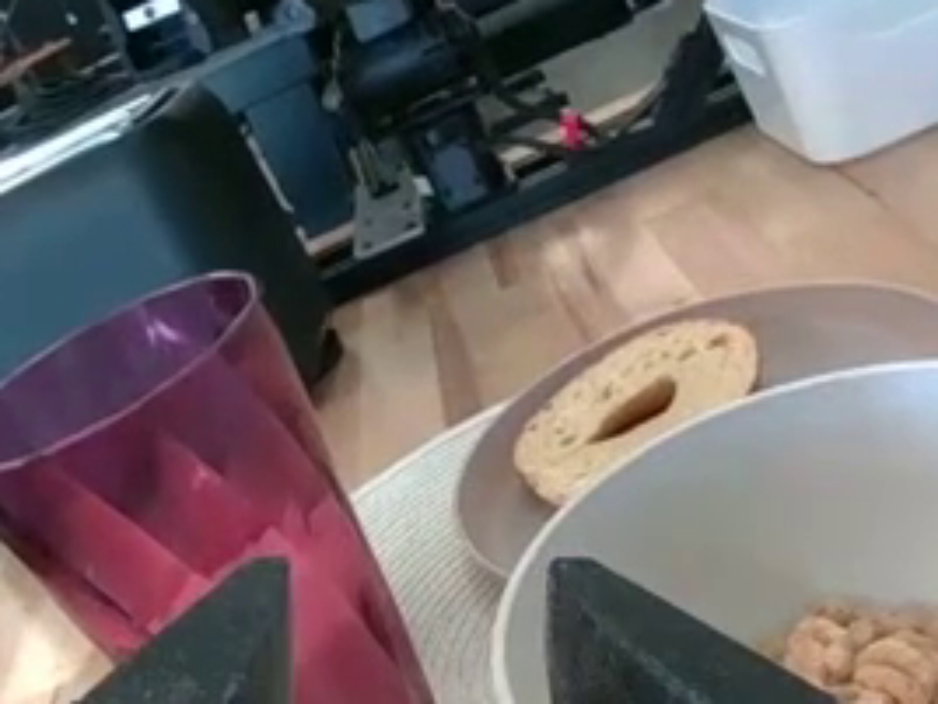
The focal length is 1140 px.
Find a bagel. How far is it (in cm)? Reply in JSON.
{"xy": [677, 373], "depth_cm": 42.9}
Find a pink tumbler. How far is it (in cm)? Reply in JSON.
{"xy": [141, 464], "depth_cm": 25.0}
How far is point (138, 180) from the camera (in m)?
0.574
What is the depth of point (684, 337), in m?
0.447
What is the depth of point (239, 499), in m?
0.264
